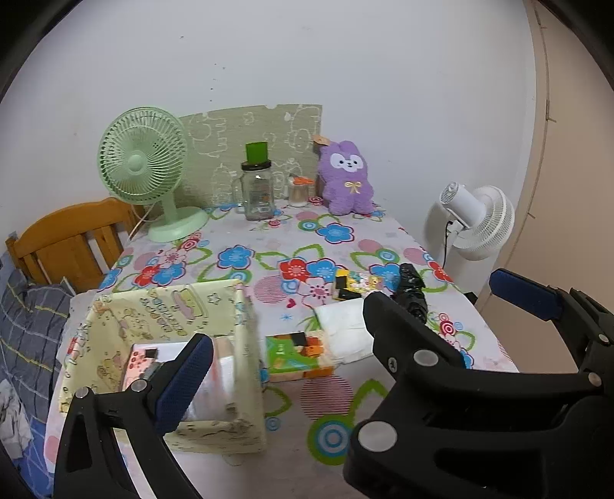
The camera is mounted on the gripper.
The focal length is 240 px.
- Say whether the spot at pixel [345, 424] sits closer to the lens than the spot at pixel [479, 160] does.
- yes
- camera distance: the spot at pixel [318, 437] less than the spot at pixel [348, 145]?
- yes
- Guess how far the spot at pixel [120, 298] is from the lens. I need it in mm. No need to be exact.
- approximately 207 mm
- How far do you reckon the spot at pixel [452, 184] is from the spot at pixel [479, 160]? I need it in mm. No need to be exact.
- approximately 291 mm
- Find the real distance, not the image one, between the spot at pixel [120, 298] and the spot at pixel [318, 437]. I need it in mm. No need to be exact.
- approximately 264 mm
